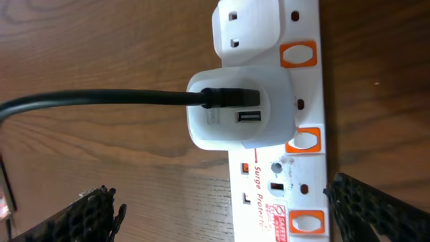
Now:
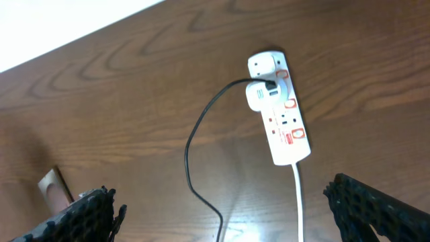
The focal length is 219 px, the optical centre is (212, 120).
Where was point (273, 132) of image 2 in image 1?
[246, 198]
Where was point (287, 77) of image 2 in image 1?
[313, 67]
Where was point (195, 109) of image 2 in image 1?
hidden
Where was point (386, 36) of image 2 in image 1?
out of view
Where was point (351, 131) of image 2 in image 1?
out of view
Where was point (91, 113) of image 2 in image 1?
[17, 75]
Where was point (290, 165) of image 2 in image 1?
out of view
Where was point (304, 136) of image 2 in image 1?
[321, 234]
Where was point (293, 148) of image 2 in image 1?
out of view
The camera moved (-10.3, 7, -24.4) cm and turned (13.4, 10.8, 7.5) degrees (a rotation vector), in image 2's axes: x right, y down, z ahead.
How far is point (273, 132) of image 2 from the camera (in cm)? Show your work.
Same point in image 1: (246, 198)
Lens distortion: small
Corrected for the turn = (246, 198) rotated by (-13.4, -10.8, -7.5) degrees = (220, 257)
Disparity in y = 257 - 132 = 125 px
Pixels from centre = 257 - 120 = 137 px
Depth = (focal length * move down - pixels from centre * move ahead) / disparity = (219 * 7 - 137 * (-24.4)) / 125 = (1533 - (-3342.8)) / 125 = 4875.8 / 125 = 39.0 cm
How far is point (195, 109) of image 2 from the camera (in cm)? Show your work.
Same point in image 1: hidden, so can't triangulate
Depth by eye: about 46.8 cm
